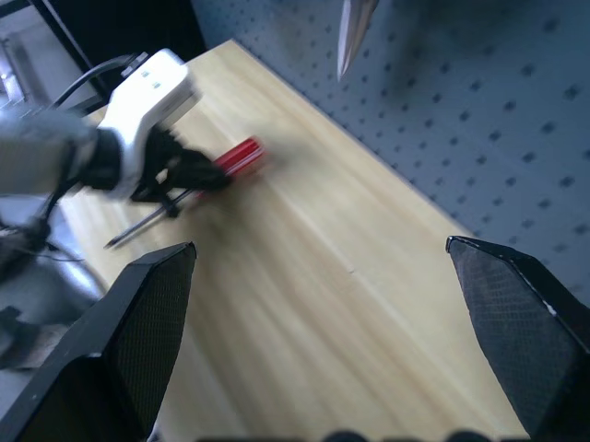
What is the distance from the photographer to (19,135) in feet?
0.715

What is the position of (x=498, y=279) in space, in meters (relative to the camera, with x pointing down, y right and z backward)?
(0.013, 0.046, -0.080)

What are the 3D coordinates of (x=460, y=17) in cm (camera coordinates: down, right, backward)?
(-11.6, 9.6, -20.3)

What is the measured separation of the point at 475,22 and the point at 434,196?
152mm

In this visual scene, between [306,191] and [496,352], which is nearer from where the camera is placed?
[496,352]

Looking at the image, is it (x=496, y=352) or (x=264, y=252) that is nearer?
(x=496, y=352)

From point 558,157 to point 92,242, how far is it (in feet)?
1.236

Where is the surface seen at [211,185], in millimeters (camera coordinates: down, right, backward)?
(-33, -73, -340)

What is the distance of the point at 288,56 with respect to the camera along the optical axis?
0.397 meters

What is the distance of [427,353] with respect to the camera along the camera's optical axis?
26.7 cm

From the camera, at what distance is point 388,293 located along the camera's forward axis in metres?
0.292

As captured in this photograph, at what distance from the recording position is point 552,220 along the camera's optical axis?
0.232 meters

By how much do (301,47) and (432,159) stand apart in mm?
176

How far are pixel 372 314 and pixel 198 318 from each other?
0.464 feet

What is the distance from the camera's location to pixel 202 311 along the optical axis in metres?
0.303

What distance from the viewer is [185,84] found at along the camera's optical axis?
267 mm

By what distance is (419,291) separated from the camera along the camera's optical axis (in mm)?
290

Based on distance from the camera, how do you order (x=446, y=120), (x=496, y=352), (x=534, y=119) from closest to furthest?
(x=496, y=352) < (x=534, y=119) < (x=446, y=120)

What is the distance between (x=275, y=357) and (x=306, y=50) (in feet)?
0.943

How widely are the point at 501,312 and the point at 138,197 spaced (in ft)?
0.936

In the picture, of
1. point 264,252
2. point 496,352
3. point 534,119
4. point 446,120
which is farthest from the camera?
point 264,252

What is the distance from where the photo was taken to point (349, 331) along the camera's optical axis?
28.1cm

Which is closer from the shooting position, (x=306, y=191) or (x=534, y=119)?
(x=534, y=119)
